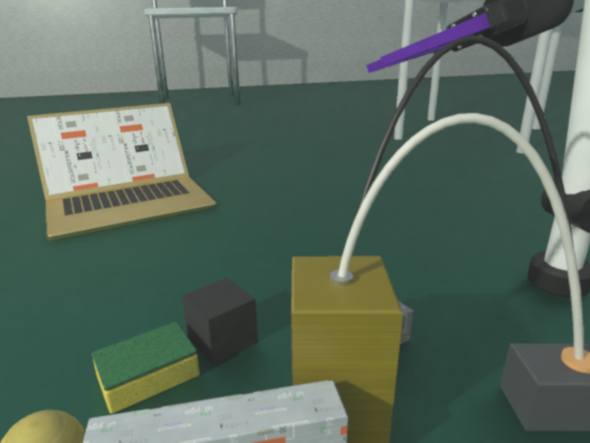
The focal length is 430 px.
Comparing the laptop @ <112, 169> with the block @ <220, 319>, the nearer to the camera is the block.
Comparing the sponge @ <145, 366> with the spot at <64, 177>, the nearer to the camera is the sponge @ <145, 366>.
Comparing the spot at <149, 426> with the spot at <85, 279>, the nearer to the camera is the spot at <149, 426>.
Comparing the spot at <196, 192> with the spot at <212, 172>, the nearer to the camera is the spot at <196, 192>.
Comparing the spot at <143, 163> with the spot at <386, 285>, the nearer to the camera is the spot at <386, 285>.
